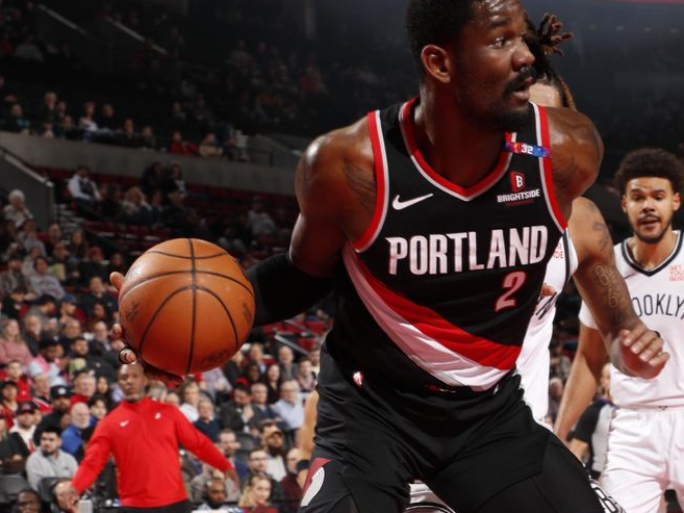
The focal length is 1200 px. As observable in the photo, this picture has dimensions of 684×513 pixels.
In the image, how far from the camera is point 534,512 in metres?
2.93

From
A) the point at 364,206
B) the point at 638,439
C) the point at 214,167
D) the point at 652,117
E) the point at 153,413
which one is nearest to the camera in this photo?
the point at 364,206

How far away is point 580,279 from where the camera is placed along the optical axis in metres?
3.60

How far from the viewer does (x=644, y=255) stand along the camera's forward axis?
211 inches

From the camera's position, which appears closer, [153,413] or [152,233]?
[153,413]

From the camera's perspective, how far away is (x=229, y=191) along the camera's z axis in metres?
21.5

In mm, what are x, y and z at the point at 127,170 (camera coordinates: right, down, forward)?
(-3612, -1456, 20297)

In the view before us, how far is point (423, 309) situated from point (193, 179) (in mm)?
18431

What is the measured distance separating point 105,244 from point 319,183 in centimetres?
1421

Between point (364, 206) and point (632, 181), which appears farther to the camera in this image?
point (632, 181)

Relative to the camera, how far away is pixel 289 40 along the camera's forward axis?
2765 centimetres

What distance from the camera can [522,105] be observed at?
9.54ft

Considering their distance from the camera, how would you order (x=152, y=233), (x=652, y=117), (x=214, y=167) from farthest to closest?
(x=652, y=117), (x=214, y=167), (x=152, y=233)

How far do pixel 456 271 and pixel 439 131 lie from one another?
1.16 feet

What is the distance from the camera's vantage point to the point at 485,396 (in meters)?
3.13

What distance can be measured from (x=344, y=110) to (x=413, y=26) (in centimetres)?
2342

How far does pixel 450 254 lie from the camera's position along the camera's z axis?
296 cm

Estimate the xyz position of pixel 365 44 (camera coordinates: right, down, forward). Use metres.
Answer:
(0.59, -5.23, 29.47)

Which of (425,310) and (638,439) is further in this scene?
(638,439)

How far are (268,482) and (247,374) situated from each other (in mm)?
3283

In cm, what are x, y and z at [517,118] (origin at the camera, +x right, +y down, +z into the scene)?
(43, -34, 291)

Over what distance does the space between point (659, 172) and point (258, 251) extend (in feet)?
45.4

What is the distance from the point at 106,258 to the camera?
55.1 ft
